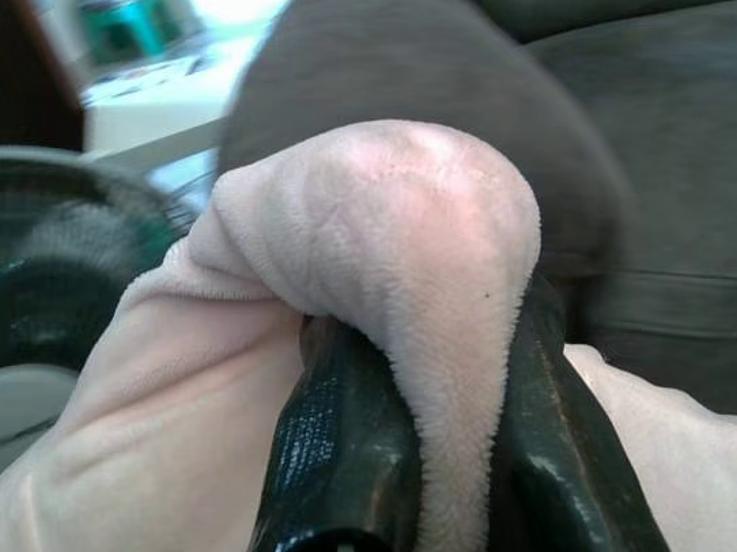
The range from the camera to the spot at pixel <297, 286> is 2.9 inches.
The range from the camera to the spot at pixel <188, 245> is 4.3 inches.
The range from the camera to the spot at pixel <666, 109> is 18.4 inches.
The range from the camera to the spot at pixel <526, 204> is 2.7 inches.
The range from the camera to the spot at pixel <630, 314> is 15.0 inches.
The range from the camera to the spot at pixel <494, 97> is 12.4 inches.
